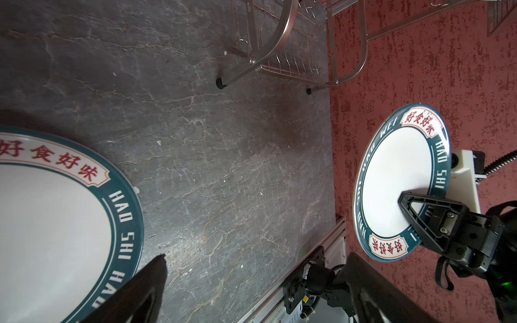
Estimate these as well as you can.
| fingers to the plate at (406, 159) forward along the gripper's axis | 0.14 metres |
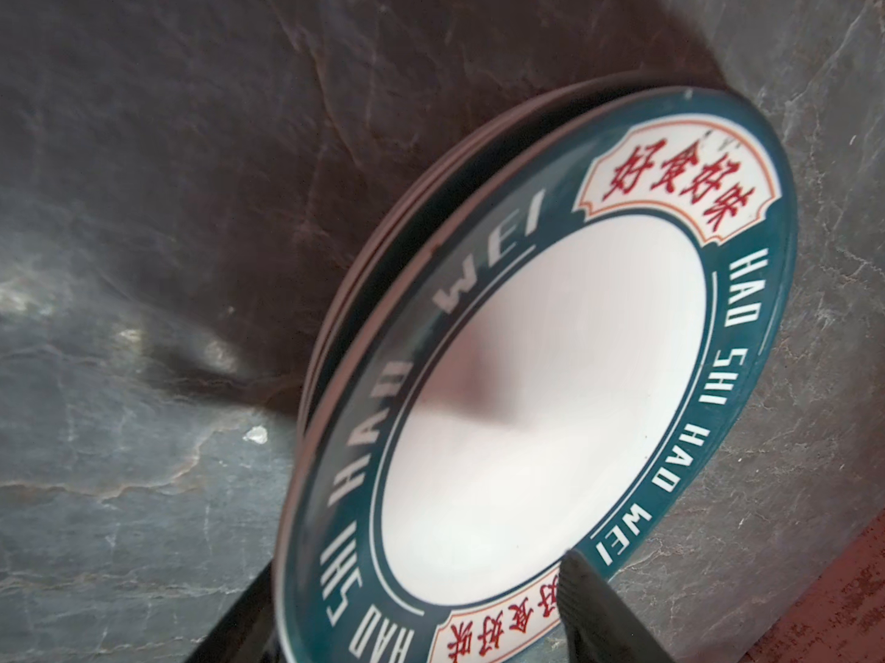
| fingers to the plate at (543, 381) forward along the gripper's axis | 0.05 metres |
